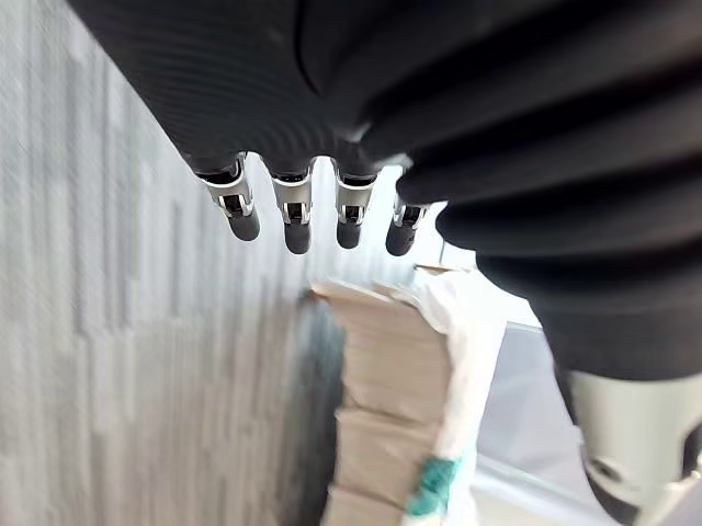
| farther target (the surface at x=630, y=419, the surface at x=221, y=170) | The surface at x=221, y=170. |
| camera-to-surface at x=217, y=248 distance | 33 inches. |
| front-most of the surface at x=268, y=141, the surface at x=166, y=205 | The surface at x=268, y=141. |
| range the surface at x=630, y=419 to the surface at x=90, y=321 | 32 inches. |
| depth at the surface at x=90, y=321 | 25 inches. |
| the surface at x=37, y=450 distance to camera | 24 inches. |
